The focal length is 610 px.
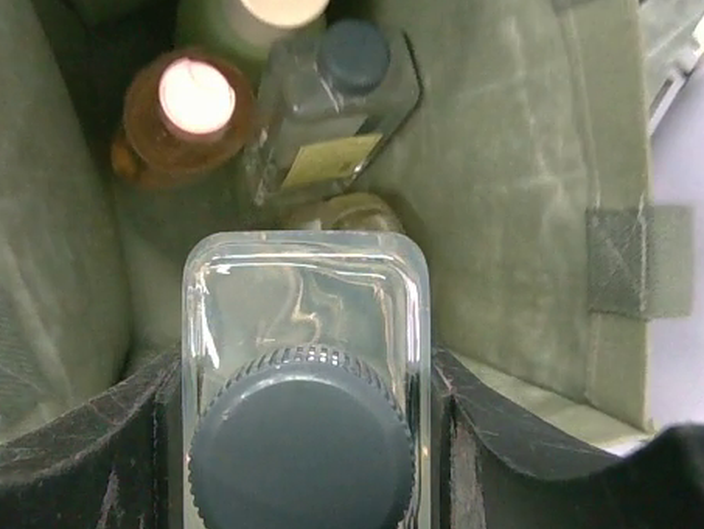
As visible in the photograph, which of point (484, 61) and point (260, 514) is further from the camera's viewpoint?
point (484, 61)

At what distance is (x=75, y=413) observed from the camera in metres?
0.093

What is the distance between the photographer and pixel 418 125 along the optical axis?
34.8 cm

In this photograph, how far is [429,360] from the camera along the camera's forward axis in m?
0.118

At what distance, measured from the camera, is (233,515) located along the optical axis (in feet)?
0.303

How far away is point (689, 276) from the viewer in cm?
21.3

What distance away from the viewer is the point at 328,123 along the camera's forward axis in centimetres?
32.2

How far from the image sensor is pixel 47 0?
31.7 centimetres

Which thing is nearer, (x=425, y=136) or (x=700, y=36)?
(x=425, y=136)

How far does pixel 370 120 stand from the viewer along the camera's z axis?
337 mm

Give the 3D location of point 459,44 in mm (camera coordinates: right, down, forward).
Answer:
(51, -104, 290)

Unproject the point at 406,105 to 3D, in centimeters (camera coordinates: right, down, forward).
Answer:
(2.9, -8.5, 32.9)

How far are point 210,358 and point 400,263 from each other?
0.139 feet

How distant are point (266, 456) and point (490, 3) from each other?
0.746 ft

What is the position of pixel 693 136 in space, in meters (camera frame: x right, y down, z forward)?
(0.320, -0.120, 0.574)

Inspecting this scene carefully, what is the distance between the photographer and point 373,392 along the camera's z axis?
9.7 centimetres

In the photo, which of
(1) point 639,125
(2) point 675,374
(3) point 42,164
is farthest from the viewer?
(2) point 675,374

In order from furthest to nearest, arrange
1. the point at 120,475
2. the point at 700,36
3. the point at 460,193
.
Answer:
the point at 700,36 → the point at 460,193 → the point at 120,475

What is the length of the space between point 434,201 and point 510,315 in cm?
8.7

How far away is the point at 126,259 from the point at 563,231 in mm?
309

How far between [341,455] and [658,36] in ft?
1.987

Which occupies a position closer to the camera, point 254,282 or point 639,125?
point 254,282

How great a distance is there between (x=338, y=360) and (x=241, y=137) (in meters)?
0.221
